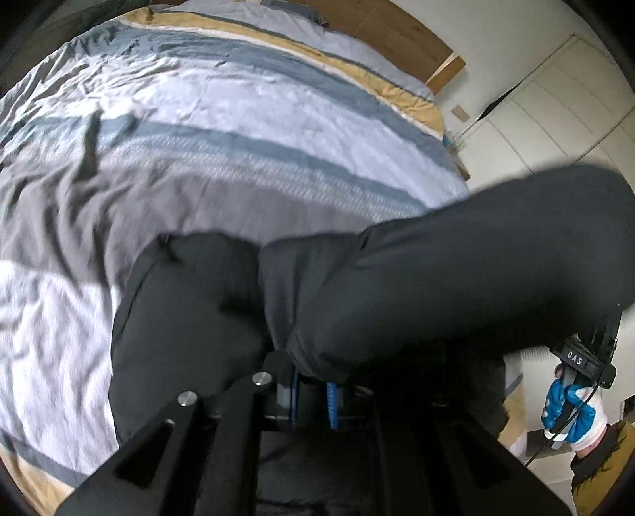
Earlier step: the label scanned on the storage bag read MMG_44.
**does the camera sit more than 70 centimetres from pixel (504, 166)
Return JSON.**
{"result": true}

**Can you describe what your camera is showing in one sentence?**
A wrist camera looks down over a bed with striped bedding in grey, white, blue and yellow, with a dark, padded-looking fabric item in front of the gripper and a gloved hand holding a black device at the right.

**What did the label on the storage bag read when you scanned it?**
MMG_44

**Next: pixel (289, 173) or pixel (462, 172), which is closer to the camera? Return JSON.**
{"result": "pixel (289, 173)"}

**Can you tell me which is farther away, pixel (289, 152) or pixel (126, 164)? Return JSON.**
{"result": "pixel (289, 152)"}

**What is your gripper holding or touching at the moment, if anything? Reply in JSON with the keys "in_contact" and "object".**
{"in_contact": true, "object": "dark padded-looking fabric item"}

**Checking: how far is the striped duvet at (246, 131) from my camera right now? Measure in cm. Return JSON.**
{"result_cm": 34.7}

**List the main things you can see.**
Striped bedding, dark fabric item, wooden headboard, wall outlet, gloved hand, black device, gripper

